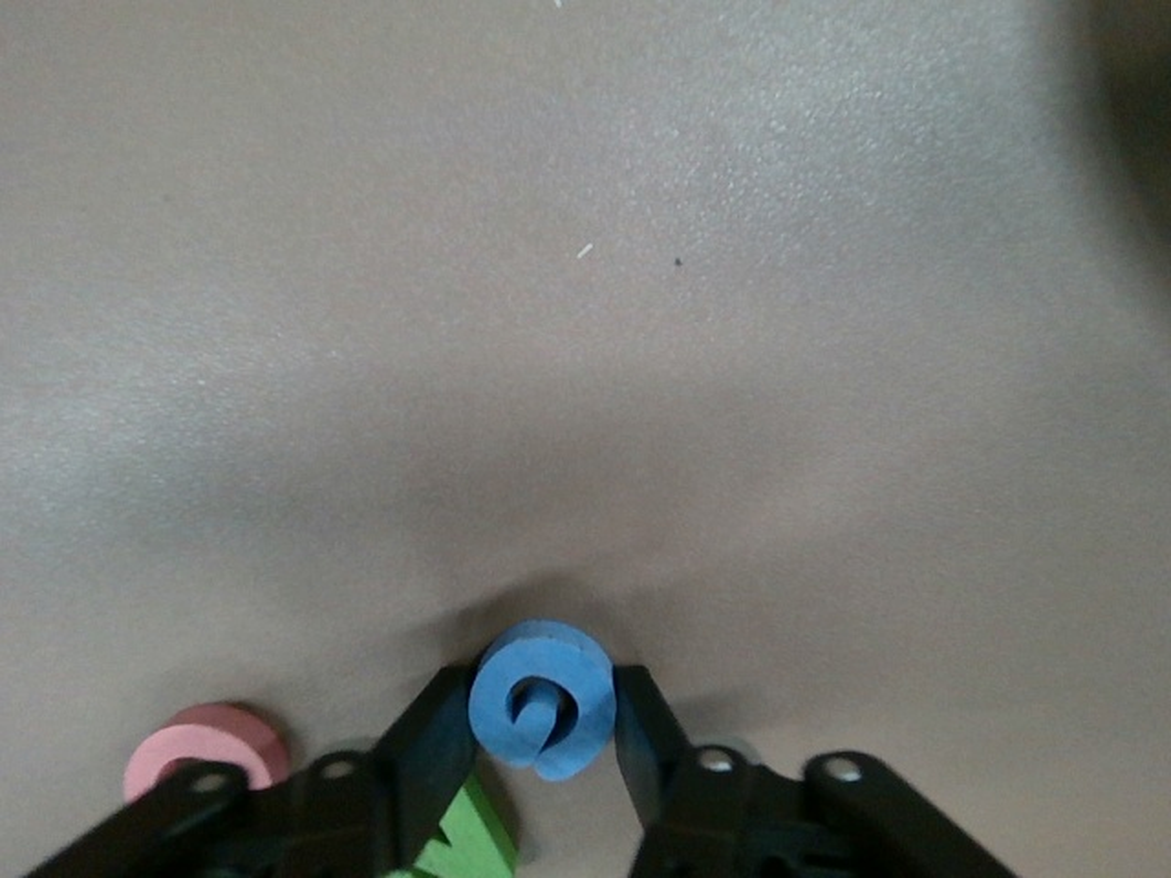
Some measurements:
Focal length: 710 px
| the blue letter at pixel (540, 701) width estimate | 1 inch |
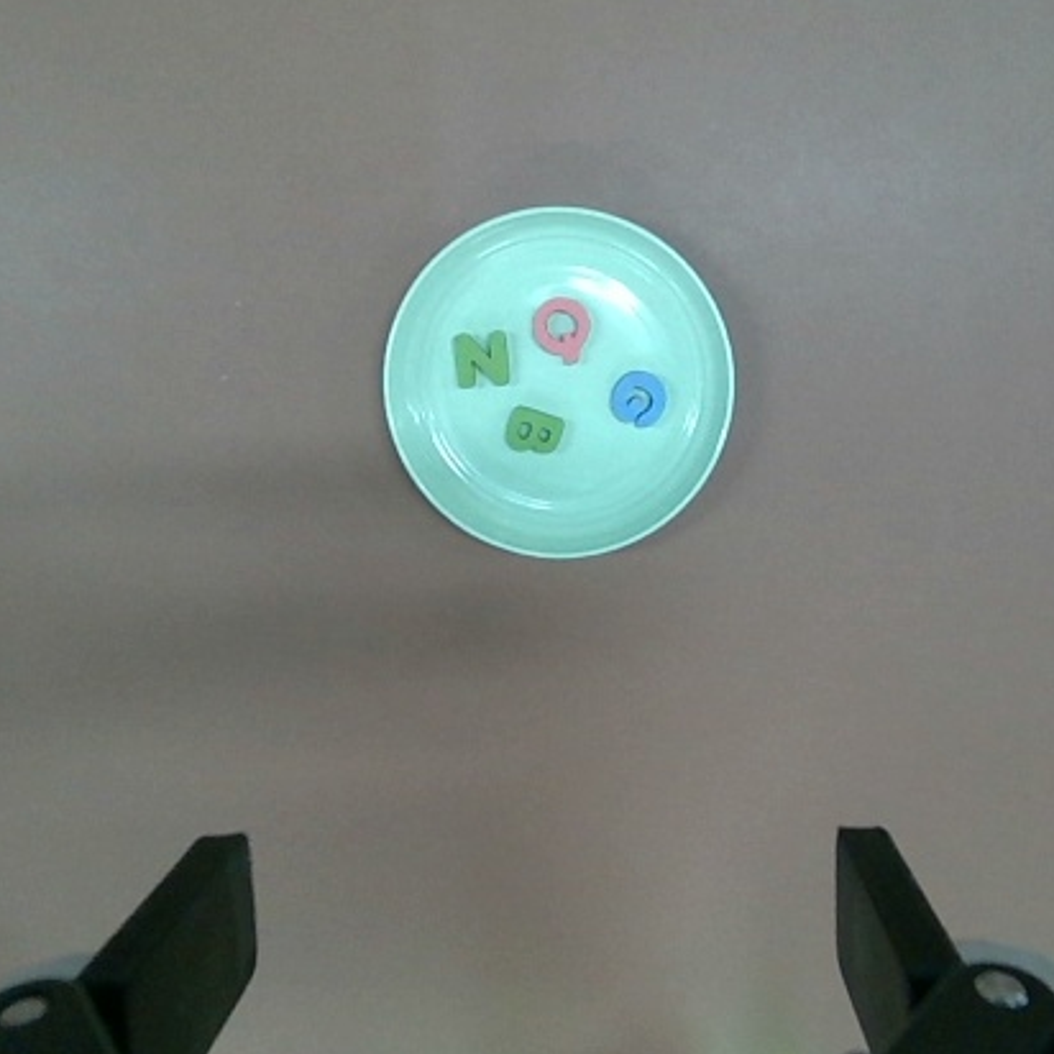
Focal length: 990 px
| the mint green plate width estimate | 8 inches |
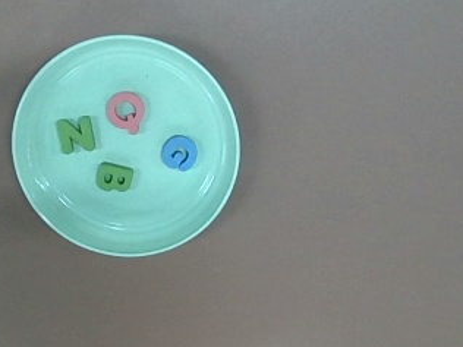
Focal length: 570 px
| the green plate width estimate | 8 inches |
